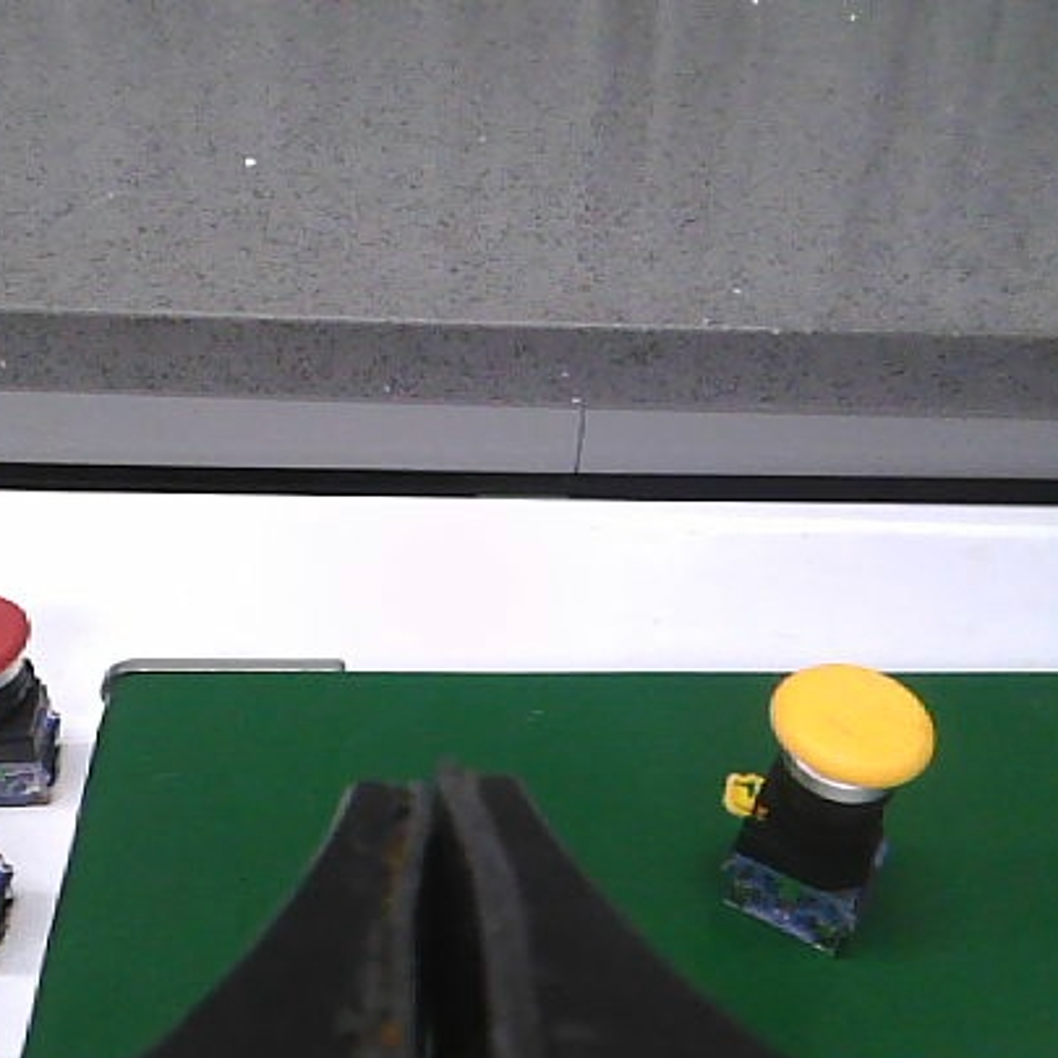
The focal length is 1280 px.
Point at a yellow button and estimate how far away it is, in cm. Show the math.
Pixel: (850, 719)
Endpoints: (774, 726), (933, 726)
Span in the image = 933 − 774 = 159 px
True span ≈ 3.8 cm
Distance = focal length × true span / span in the image = 1280 × 3.8 / 159 = 30.6 cm
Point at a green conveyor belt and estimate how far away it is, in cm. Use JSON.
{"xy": [1054, 954], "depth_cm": 34.9}
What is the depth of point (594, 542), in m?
0.584
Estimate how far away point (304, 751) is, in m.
0.400
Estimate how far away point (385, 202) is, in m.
0.627
